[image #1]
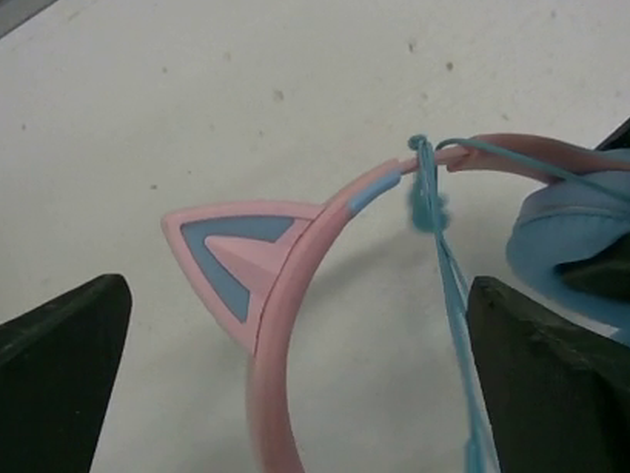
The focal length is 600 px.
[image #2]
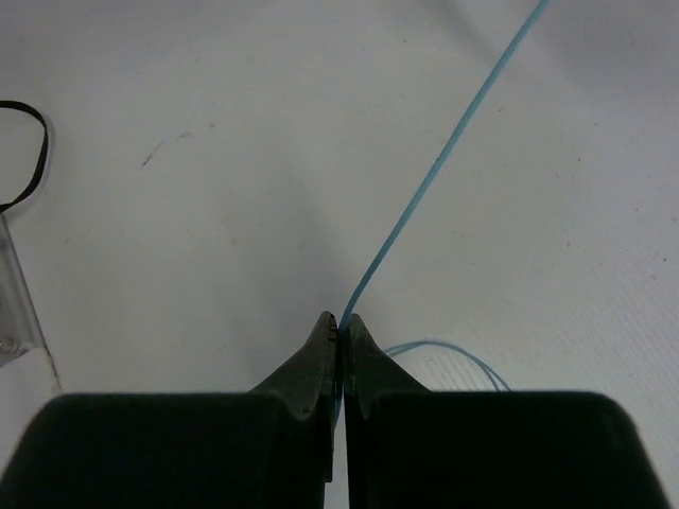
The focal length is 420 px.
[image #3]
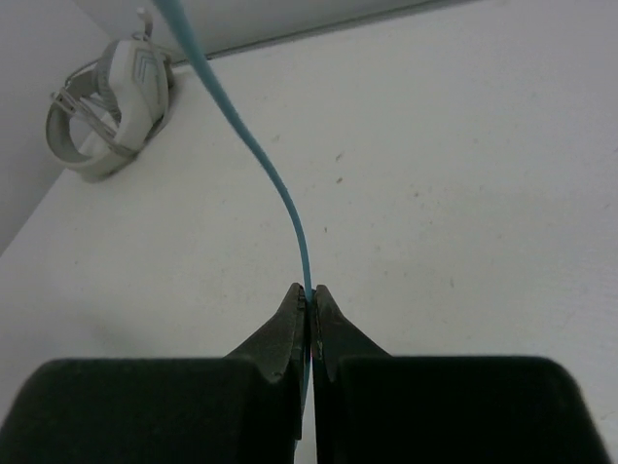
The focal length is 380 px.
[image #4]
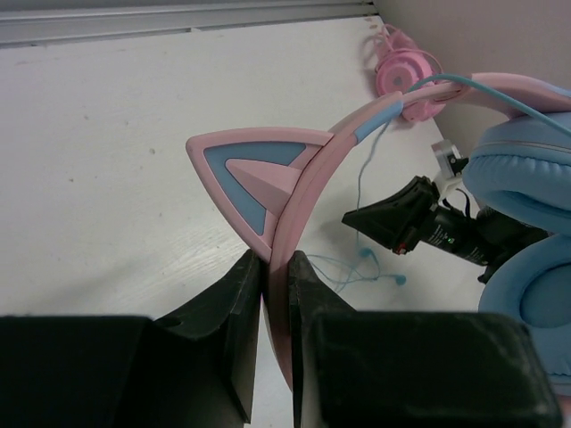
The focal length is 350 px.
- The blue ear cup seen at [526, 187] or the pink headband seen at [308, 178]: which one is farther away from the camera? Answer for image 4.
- the blue ear cup
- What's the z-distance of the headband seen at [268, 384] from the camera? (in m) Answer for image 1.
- 0.182 m
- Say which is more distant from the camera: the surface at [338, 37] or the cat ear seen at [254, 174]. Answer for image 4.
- the surface at [338, 37]
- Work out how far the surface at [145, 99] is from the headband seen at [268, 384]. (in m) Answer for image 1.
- 0.271 m
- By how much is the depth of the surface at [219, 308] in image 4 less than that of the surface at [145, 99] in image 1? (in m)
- 0.312 m
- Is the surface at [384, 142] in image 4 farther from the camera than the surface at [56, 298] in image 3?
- yes
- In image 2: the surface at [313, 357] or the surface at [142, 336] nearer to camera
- the surface at [313, 357]
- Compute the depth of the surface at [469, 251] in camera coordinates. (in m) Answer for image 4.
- 0.463 m
